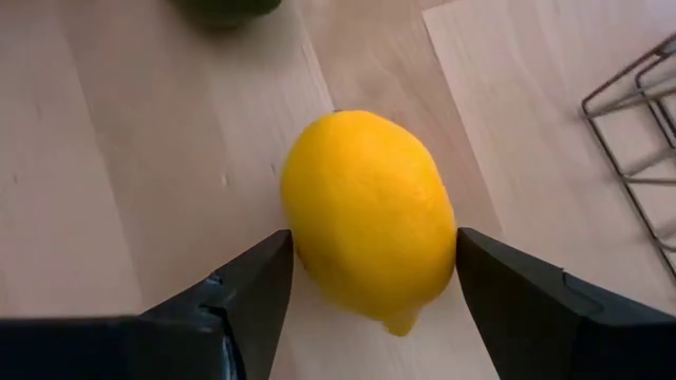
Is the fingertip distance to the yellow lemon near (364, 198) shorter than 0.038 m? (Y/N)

Y

